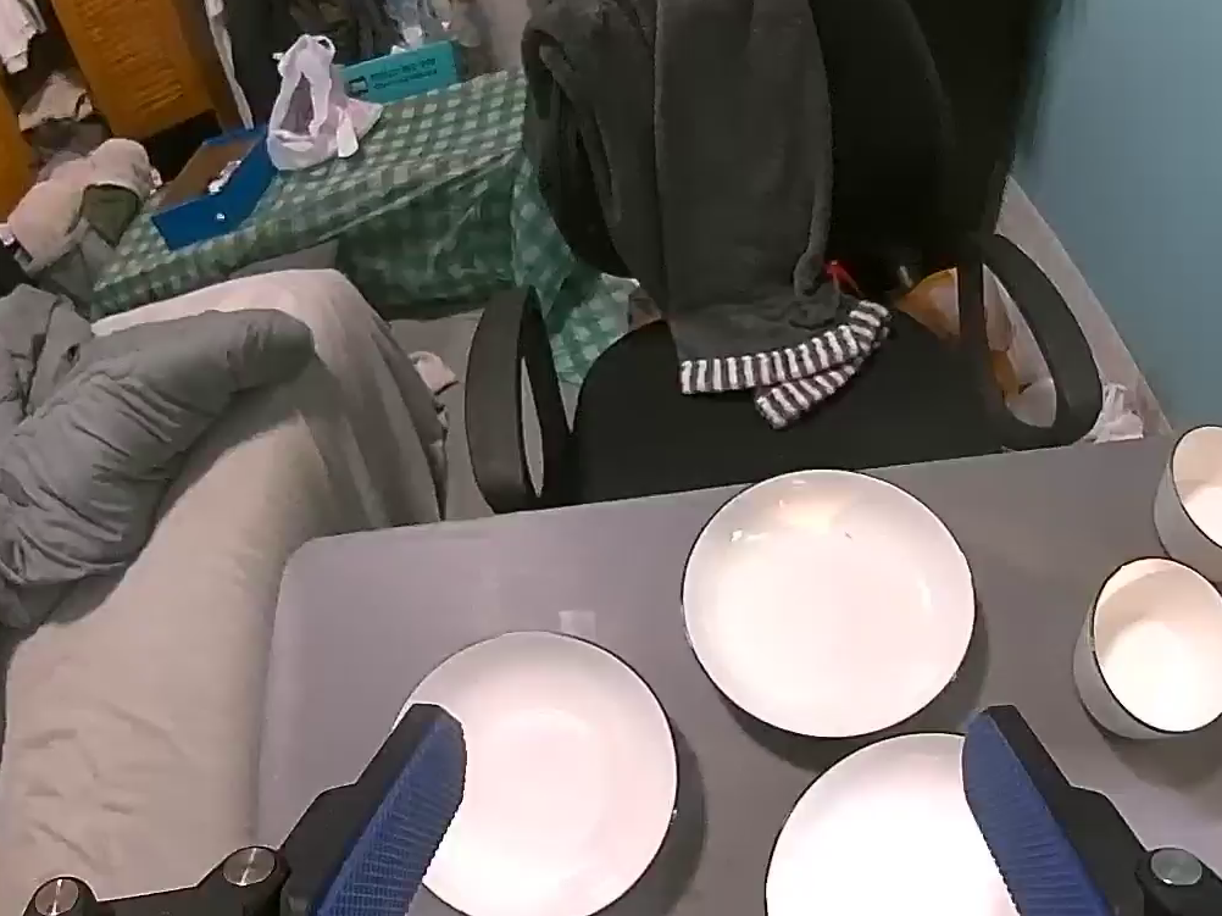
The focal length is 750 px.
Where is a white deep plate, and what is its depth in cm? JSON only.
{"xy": [826, 593], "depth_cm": 44.0}
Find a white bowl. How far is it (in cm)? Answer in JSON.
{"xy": [562, 819], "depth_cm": 38.0}
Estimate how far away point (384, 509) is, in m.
1.07
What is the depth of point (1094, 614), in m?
0.38
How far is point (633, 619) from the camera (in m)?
0.45
